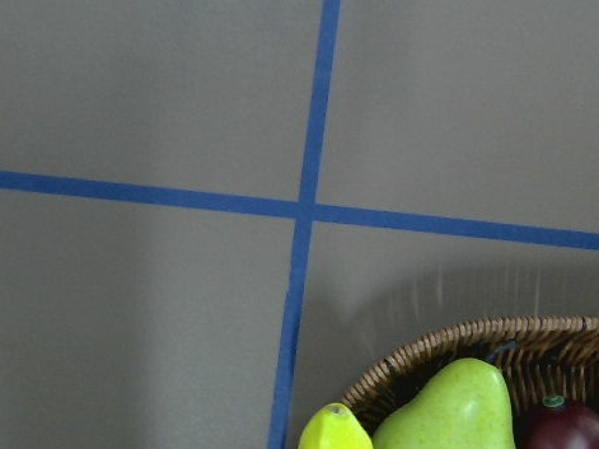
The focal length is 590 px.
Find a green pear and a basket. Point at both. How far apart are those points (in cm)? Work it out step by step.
Green pear: pixel (450, 431), depth ≈ 27.5 cm
Basket: pixel (547, 355), depth ≈ 32.4 cm
Difference in the image plane ≈ 7.3 cm
Depth difference = 32.4 - 27.5 = 4.9 cm
Total distance = √(difference in the image plane² + depth difference²) = √(7.3² + 4.9²) = 8.8 cm
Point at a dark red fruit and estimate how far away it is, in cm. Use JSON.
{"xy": [567, 439], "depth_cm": 28.8}
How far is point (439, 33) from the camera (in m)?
0.341
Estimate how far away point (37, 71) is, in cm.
32.7
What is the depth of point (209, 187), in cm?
33.3
